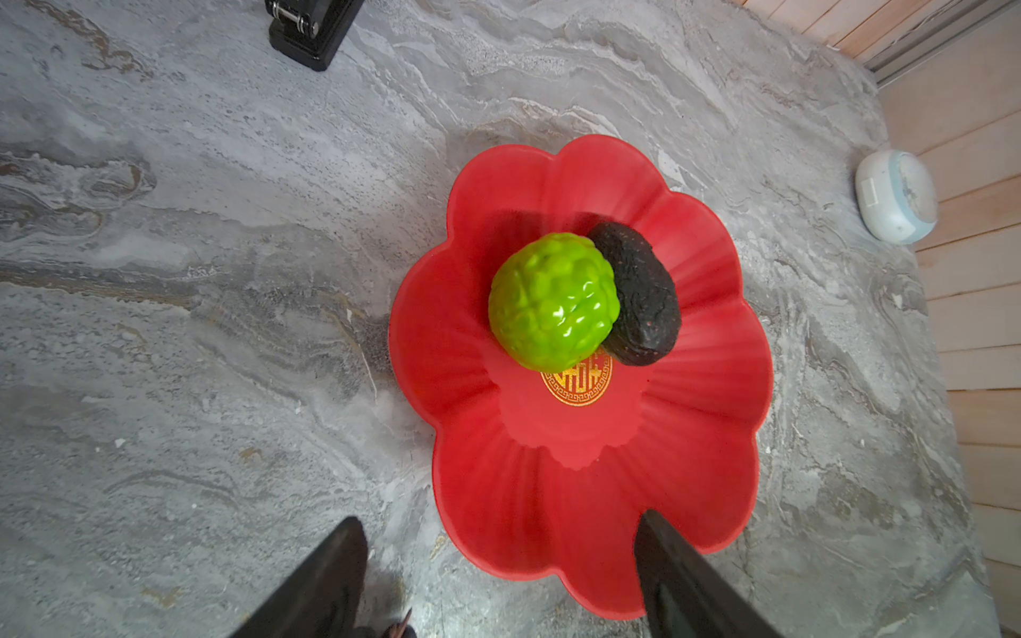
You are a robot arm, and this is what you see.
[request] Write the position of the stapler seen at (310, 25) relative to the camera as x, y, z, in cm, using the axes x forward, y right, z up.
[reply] [19.7, -10.5, 15.6]
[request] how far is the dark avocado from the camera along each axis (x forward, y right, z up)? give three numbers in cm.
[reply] [21.5, 8.3, -0.8]
